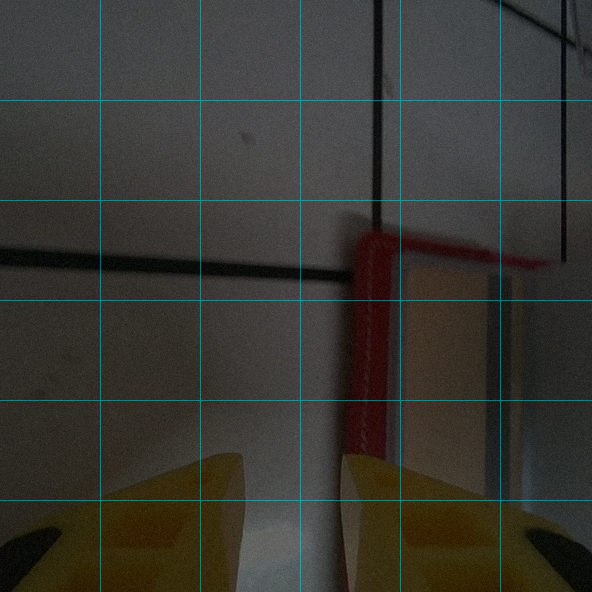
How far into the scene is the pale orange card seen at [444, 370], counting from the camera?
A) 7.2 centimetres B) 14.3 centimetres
B
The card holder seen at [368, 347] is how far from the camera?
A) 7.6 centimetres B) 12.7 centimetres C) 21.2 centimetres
B
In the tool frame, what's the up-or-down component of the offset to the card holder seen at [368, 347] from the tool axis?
up 0.4 centimetres
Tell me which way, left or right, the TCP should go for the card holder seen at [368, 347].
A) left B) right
B
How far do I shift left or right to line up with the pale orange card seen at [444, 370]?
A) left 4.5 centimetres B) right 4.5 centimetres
B
